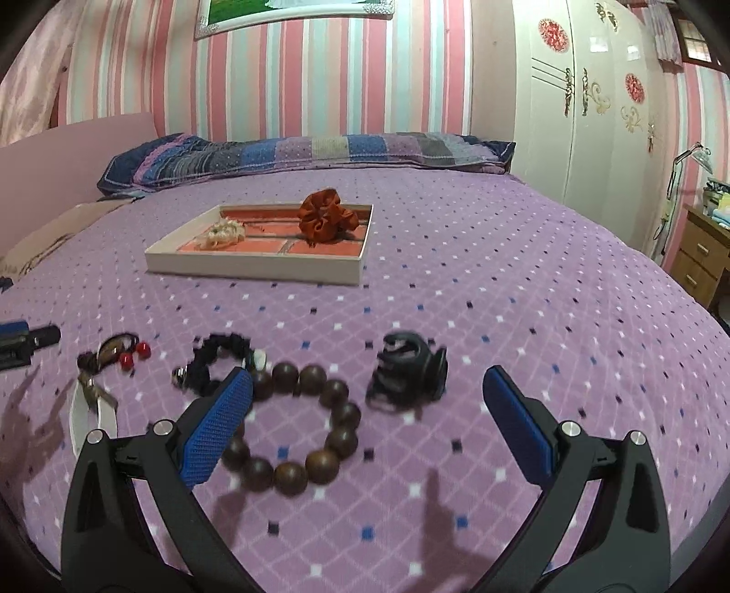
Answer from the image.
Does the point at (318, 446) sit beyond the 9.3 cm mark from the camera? yes
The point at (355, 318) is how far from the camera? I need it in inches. 10.4 in
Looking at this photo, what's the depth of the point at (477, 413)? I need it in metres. 0.166 m
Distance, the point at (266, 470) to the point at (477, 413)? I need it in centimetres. 13.7 cm
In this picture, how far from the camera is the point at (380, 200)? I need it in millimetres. 645 mm
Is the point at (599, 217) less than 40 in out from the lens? no
